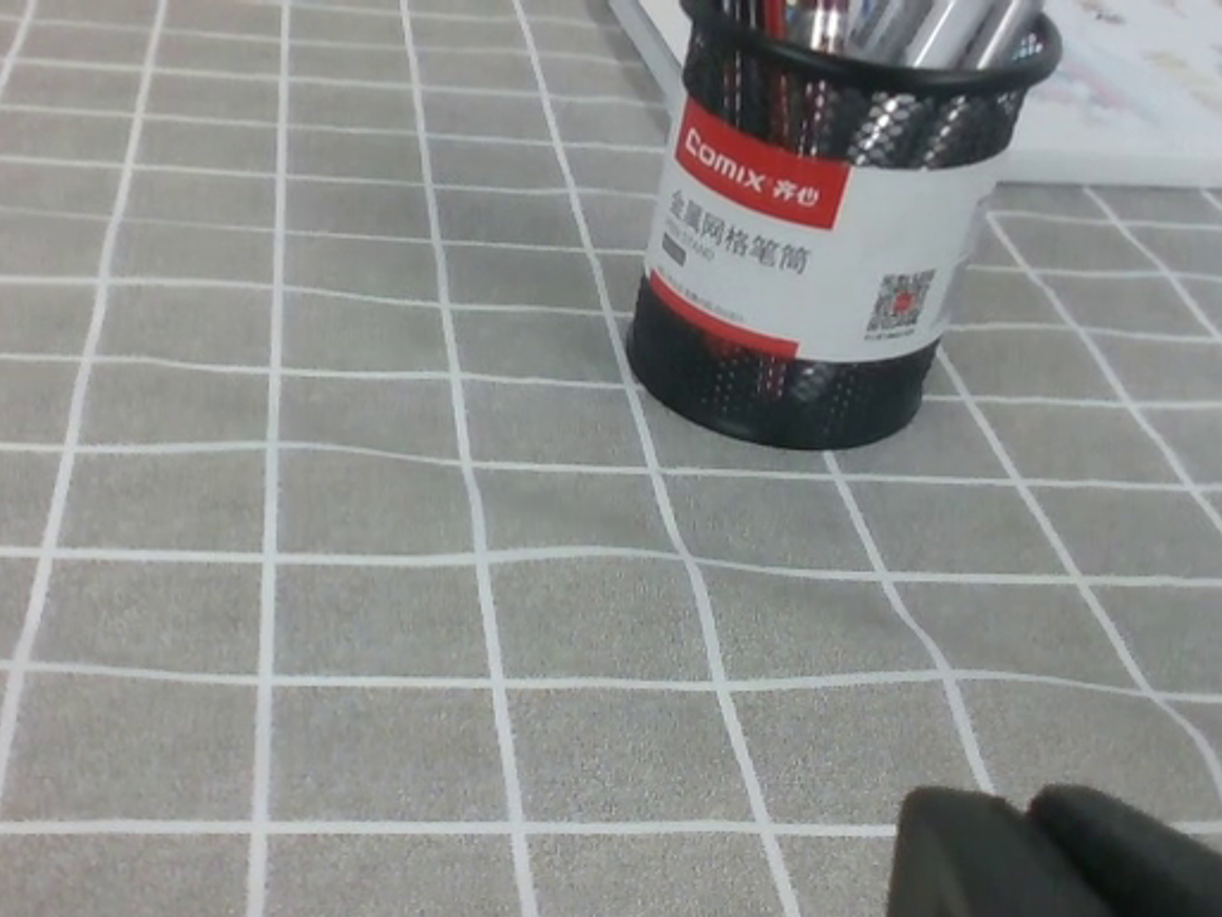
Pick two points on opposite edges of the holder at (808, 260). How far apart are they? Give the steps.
Physical size ≈ 7.4 cm
Edges: (660, 185), (975, 235)
Size in the image = √((975 - 660)² + (235 - 185)²) = 319 px
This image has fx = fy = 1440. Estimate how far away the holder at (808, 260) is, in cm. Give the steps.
Depth = focal length · physical size / size in the image = 1440 · 7.4 / 319 = 33.4 cm
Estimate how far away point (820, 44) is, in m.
0.314
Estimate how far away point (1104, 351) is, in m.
0.404
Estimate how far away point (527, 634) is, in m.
0.301
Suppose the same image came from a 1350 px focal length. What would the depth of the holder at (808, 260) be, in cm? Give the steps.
Depth = focal length · physical size / size in the image = 1350 · 7.4 / 319 = 31.3 cm
